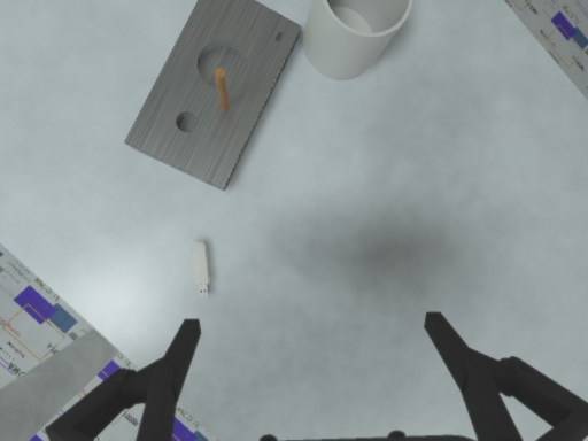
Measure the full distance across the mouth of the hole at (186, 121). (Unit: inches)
0.7

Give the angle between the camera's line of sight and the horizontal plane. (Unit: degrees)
81

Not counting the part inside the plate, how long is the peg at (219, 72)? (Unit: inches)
2.5

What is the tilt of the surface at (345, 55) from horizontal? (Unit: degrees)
90

